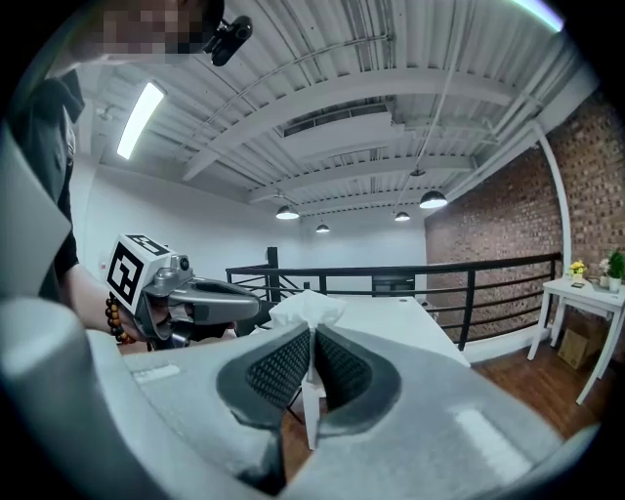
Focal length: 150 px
Question: Locate any table with one point.
Answer: 390,327

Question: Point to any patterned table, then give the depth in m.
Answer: The camera can't see the patterned table from here.

Question: Check whether the spot at pixel 275,123 lies at a greater depth than the spot at pixel 296,186.
Answer: No

